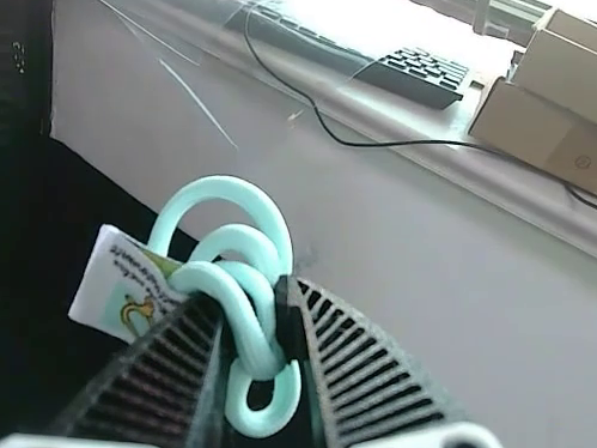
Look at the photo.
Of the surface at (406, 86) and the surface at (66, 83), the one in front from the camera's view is the surface at (406, 86).
